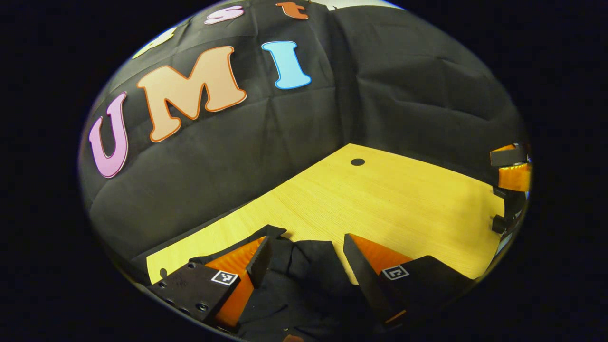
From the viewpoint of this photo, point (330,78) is 55.3 cm away.
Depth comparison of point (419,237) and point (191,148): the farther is point (191,148).
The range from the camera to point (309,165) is 63.8 cm.
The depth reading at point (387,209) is 30.3 cm.
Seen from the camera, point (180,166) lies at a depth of 34.4 cm.
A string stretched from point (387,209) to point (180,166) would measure 58.3 cm.
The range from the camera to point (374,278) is 6.1 cm.
